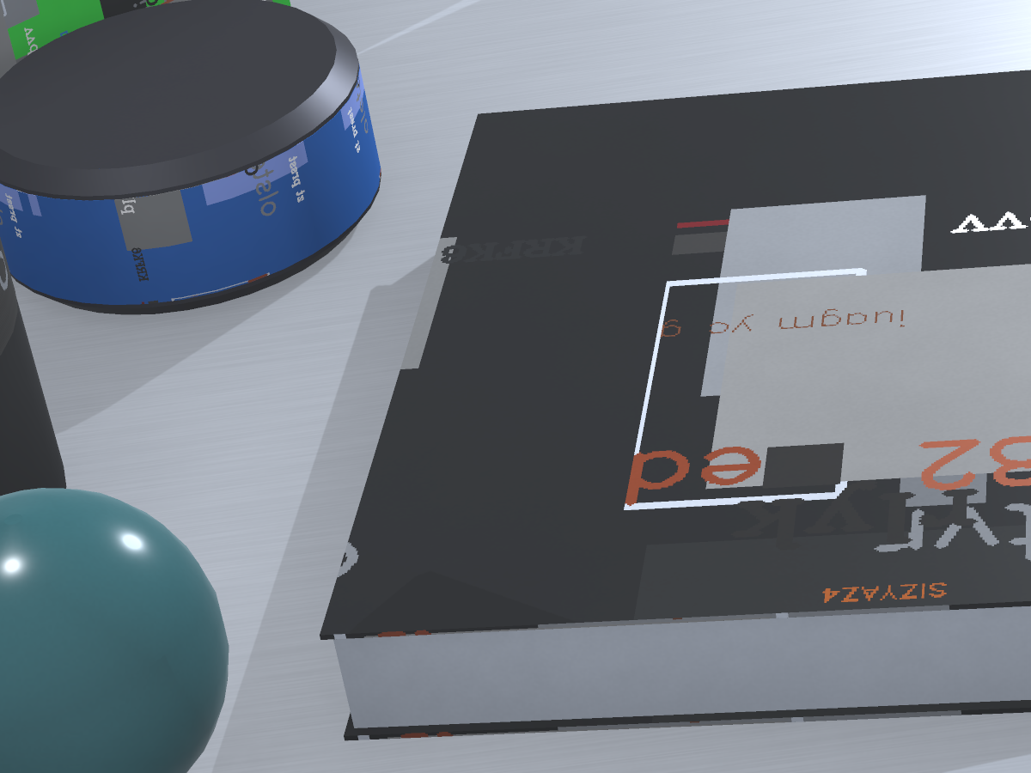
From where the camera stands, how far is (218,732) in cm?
56.7

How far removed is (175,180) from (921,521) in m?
0.20

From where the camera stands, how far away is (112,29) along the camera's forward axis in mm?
732

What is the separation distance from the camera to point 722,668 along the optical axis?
54.2cm

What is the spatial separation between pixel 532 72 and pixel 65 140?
122 mm

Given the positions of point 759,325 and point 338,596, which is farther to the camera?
point 759,325

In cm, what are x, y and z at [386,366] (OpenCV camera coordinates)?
(-2.6, -0.4, 66.0)

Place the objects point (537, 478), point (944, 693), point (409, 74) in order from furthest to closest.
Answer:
point (409, 74), point (537, 478), point (944, 693)

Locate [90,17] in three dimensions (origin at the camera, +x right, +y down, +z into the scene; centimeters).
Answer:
(-9.5, -8.3, 74.4)

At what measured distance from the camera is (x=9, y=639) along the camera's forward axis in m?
0.52

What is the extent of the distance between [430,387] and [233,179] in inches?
3.56

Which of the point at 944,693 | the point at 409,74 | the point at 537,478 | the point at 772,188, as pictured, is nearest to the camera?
the point at 944,693

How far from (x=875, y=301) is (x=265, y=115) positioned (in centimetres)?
14.6

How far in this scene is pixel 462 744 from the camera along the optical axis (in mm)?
553

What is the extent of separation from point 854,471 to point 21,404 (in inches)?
6.27

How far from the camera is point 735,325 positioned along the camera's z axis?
1.998ft

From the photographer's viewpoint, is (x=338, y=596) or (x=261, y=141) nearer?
(x=338, y=596)

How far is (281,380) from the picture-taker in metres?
0.66

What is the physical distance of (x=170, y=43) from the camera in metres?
0.72

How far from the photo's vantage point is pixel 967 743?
532mm

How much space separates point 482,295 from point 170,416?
71 millimetres

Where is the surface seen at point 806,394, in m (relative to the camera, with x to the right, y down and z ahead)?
(0.051, 0.001, 0.585)
